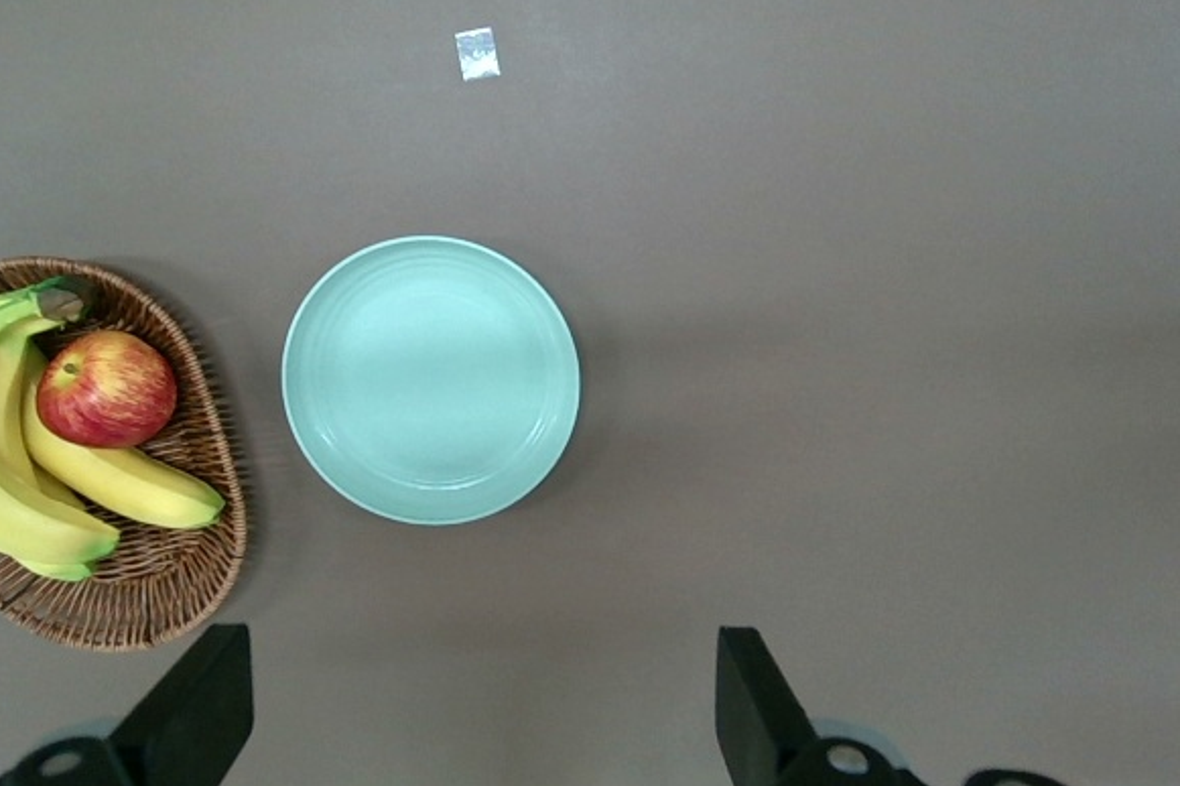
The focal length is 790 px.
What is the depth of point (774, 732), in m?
0.114
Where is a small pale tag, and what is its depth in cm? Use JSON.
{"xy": [478, 55], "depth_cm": 50.3}
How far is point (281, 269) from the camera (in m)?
0.531
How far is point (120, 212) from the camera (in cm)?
52.3
